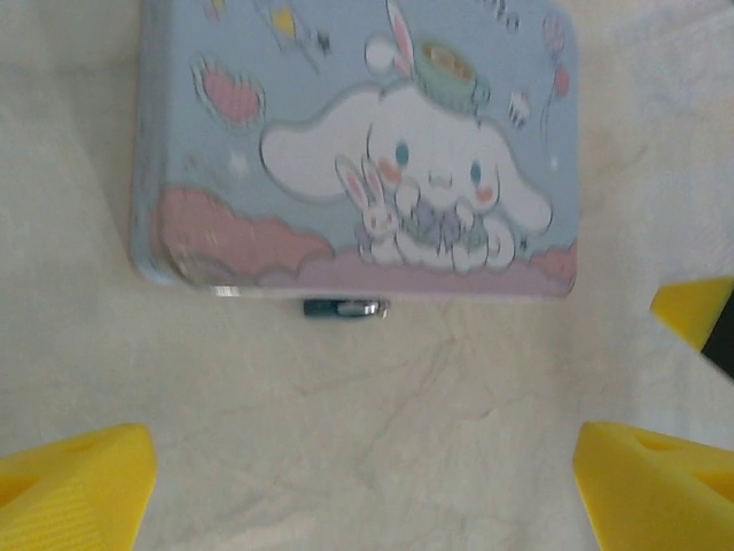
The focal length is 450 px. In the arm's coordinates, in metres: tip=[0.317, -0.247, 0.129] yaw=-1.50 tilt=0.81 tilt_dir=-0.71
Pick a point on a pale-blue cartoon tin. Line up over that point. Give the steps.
Pale-blue cartoon tin: pixel (354, 149)
Where the gripper would land: (201, 384)
Offset right in the picture ≈ 0.020 m
Offset up in the picture ≈ 0.077 m
Picture right, in the arm's axes = (cos(yaw), sin(yaw)) = (cos(-1.50), sin(-1.50)) = (0.071, -0.997)
Picture up, in the arm's axes = (-sin(yaw), cos(yaw)) = (0.997, 0.071)
Move = offset right · picture right + offset up · picture up = 0.020 · (0.071, -0.997) + 0.077 · (0.997, 0.071) = (0.078, -0.014) m
New position = tip + move = (0.317, -0.247) + (0.078, -0.014) = (0.395, -0.261) m
Length of the move = √(0.078² + (-0.014)²) = 0.079 m
Lined up before moving (within 0.02 m)? 0.079 ≥ 0.02, so no
